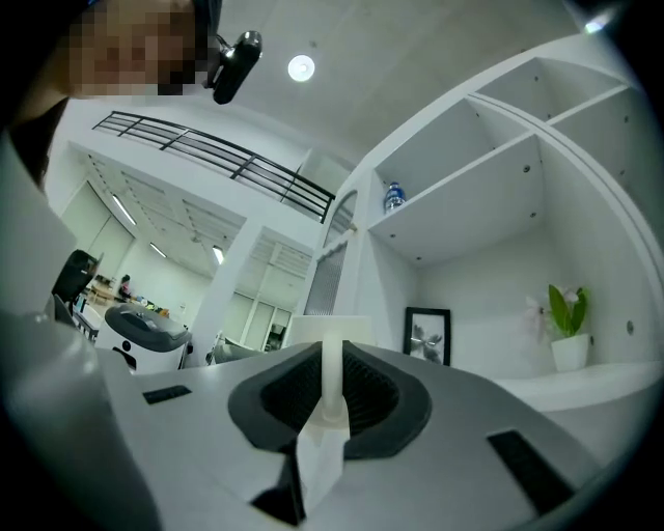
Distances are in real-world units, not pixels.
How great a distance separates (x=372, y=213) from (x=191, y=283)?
694.9 centimetres

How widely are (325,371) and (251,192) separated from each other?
221.2 cm

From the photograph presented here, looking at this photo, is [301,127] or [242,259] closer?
[242,259]

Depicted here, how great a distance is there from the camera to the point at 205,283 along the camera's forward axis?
16.281 feet

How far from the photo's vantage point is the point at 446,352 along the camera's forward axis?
29.0 centimetres

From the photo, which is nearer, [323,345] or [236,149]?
[323,345]

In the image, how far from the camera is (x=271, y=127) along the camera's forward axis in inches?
100.02

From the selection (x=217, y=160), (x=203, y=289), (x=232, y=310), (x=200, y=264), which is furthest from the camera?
(x=232, y=310)

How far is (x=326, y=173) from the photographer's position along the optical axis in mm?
3269

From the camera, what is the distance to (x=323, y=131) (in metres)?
2.568

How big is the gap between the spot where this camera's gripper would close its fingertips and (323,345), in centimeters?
0.7

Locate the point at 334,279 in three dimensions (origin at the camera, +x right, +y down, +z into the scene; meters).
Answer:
(0.004, 0.037, 0.393)

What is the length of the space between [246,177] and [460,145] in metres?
2.522

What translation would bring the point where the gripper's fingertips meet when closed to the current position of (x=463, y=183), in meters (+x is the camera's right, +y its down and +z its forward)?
(0.235, -0.196, 0.103)

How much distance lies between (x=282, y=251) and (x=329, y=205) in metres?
1.091

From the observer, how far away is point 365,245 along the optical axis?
1.171 ft

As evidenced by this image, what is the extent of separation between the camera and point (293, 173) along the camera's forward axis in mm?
2406

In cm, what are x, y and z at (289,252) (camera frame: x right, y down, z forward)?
(-69.4, -20.0, 247.5)

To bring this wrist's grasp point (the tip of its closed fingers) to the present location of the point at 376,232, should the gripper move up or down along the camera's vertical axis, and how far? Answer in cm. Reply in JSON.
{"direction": "up", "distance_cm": 13.3}

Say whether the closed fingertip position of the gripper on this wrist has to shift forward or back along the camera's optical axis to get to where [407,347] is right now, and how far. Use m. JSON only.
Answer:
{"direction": "forward", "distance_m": 0.221}

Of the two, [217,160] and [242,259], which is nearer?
[242,259]

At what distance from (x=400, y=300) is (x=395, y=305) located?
2.7 centimetres

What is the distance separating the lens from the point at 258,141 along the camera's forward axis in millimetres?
2482

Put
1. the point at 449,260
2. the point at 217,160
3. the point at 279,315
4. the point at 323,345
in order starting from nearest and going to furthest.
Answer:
the point at 323,345, the point at 449,260, the point at 217,160, the point at 279,315

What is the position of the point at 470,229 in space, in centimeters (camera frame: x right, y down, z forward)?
(31.1, -8.0, 28.4)

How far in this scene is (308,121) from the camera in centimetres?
242.8

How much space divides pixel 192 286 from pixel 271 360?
7000 mm
